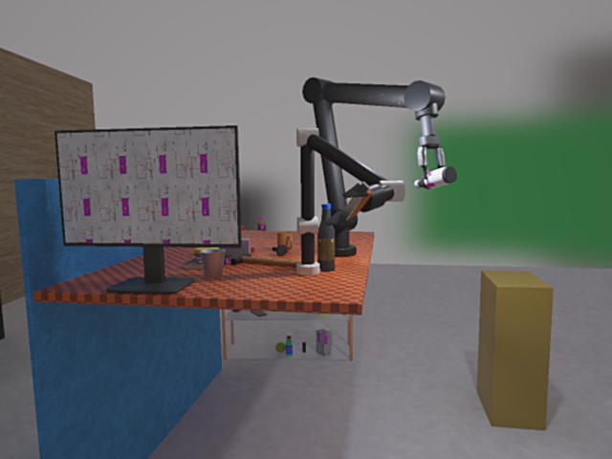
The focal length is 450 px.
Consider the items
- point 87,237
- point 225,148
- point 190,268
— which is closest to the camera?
point 225,148

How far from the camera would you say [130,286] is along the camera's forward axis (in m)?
1.326

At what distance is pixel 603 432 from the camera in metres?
2.117

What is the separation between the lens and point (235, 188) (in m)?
1.281

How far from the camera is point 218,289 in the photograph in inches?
51.92

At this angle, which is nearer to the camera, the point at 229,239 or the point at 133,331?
the point at 229,239

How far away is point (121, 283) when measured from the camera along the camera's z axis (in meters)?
1.363

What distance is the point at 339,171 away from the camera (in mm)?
1817

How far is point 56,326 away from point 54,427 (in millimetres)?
317

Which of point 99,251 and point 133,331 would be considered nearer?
point 99,251

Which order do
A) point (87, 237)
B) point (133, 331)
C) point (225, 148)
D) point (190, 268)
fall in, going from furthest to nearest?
point (133, 331)
point (190, 268)
point (87, 237)
point (225, 148)

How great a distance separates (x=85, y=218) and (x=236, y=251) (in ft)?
1.967

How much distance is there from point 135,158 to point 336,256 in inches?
33.58

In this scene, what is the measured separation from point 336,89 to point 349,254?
656mm

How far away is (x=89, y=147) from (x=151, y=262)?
0.386m

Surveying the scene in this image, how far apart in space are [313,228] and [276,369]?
1.662 m

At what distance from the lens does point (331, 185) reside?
1.810 meters

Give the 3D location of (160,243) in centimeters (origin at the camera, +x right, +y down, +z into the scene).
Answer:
(-43.5, 4.1, 133.4)

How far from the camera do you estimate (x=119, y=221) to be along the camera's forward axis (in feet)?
4.408

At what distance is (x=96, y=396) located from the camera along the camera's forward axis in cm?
160.8

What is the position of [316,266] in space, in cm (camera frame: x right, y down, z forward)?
(3.6, 12.2, 148.1)

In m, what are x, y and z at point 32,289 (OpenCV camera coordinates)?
(-0.803, 0.175, 1.311)
